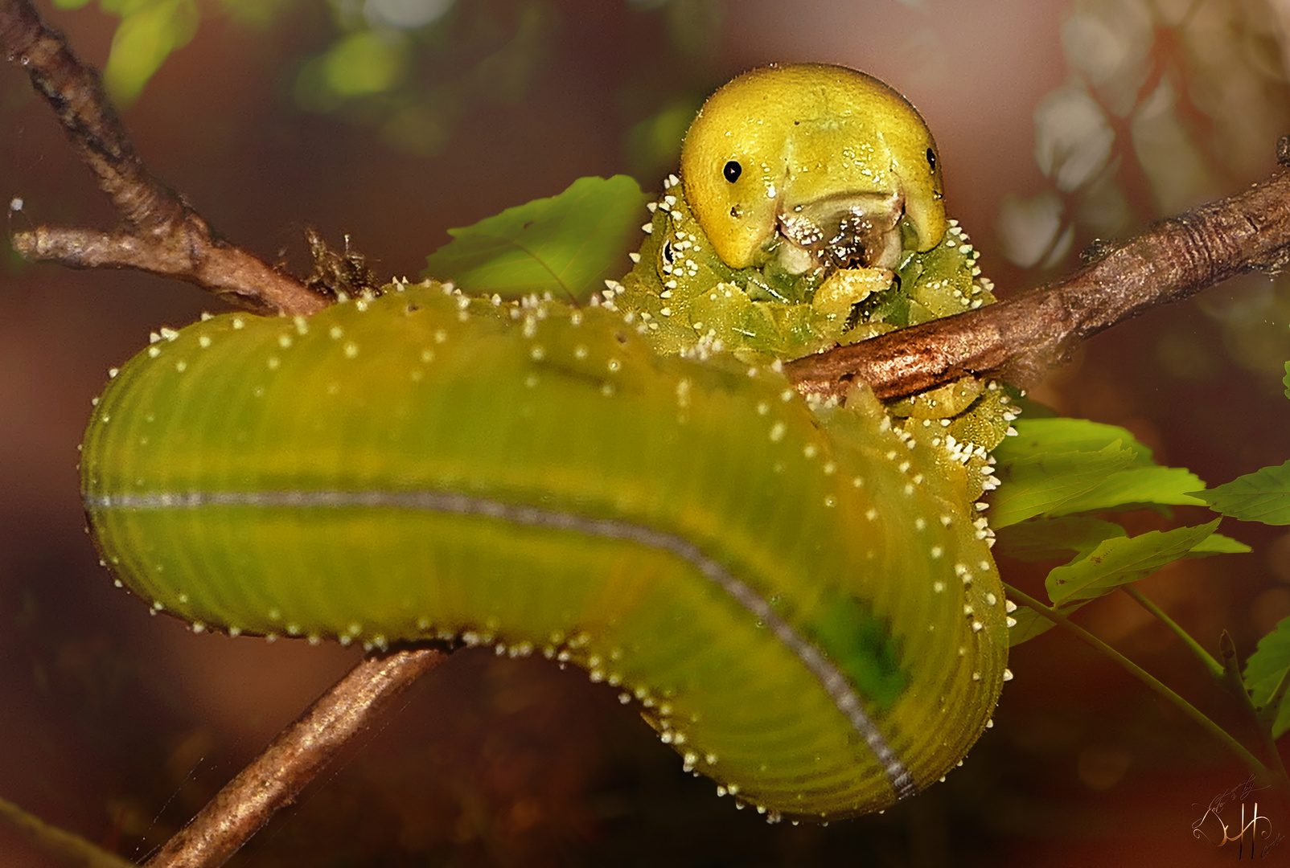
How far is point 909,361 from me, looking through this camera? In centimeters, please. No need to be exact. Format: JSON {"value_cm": 2}
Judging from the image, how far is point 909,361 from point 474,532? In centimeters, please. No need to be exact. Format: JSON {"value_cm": 1}
